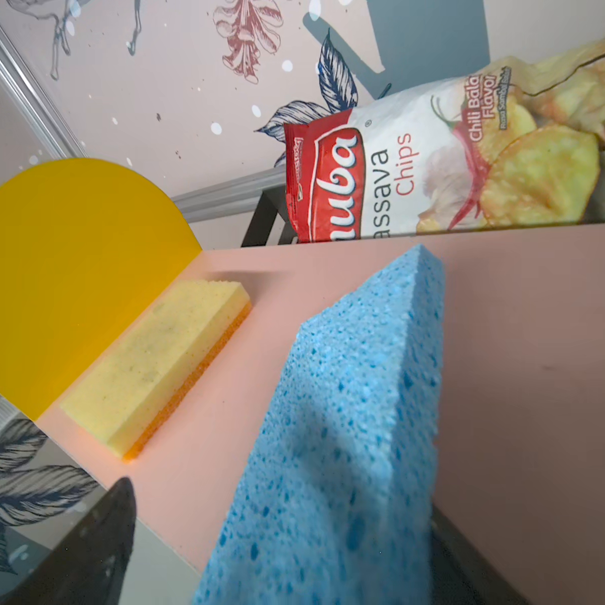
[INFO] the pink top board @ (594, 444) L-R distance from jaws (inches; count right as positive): +4.0
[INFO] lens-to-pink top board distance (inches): 4.0
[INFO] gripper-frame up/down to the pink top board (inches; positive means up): +0.2
